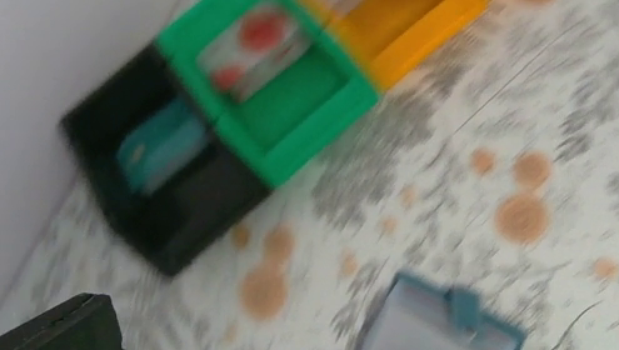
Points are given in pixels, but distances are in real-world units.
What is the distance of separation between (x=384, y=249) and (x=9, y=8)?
38.3 cm

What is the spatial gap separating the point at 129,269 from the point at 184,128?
0.141m

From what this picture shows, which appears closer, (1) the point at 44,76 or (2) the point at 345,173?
(2) the point at 345,173

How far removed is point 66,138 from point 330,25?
260mm

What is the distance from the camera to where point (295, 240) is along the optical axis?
0.474m

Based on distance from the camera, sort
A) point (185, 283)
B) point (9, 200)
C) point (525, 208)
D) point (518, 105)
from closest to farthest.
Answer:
point (525, 208), point (518, 105), point (185, 283), point (9, 200)

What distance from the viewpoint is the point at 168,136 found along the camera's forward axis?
0.537m

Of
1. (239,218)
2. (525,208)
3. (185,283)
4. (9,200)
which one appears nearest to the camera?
(525,208)

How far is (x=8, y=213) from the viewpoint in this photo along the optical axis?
55.4 centimetres

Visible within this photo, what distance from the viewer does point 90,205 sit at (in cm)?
57.9

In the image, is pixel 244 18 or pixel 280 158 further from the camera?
pixel 244 18

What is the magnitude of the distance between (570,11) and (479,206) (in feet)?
0.626

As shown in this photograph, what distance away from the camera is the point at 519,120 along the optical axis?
0.429 meters

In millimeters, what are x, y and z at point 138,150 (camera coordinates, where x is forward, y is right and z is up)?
(545, -165, 25)

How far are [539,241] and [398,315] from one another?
0.119 m

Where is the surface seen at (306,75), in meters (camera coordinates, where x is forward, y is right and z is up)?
(0.522, -0.002, 0.096)

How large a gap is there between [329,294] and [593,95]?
26.7cm

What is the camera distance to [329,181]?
0.480m

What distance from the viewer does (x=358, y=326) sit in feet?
1.410

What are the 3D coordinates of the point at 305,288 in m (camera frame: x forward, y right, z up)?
(0.457, -0.002, -0.092)

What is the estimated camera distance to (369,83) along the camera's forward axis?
1.461 feet

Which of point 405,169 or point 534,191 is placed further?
point 405,169

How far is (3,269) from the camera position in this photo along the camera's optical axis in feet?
1.876
